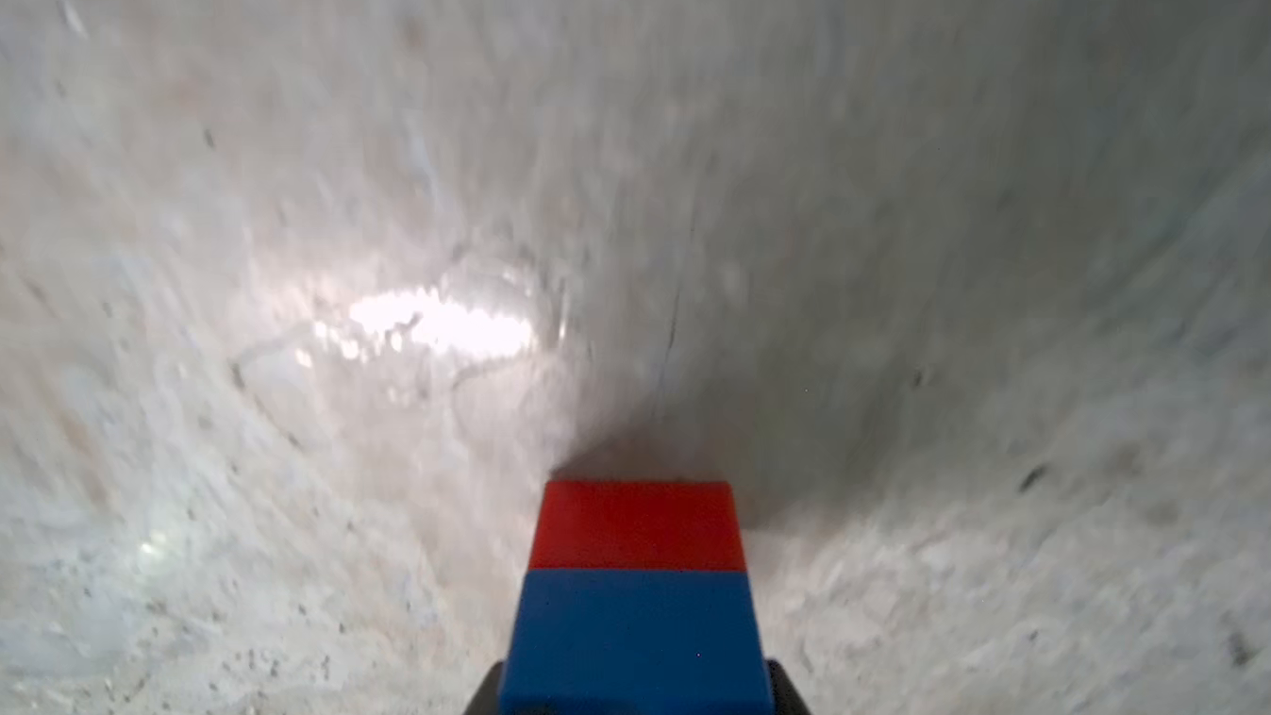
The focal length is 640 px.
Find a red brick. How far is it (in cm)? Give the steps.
Position in the image: (635, 524)
Edge pixels: (536, 524), (737, 527)
Span in pixels = sqrt((737 - 536)^2 + (527 - 524)^2) = 201 px
True span: about 3.1 cm
Depth = focal length * true span / span in pixels = 640 * 3.1 / 201 = 9.9 cm
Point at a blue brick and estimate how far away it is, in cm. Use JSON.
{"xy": [635, 618], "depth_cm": 8.2}
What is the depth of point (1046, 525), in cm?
11.3
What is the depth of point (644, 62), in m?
0.082
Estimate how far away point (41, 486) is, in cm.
11.8
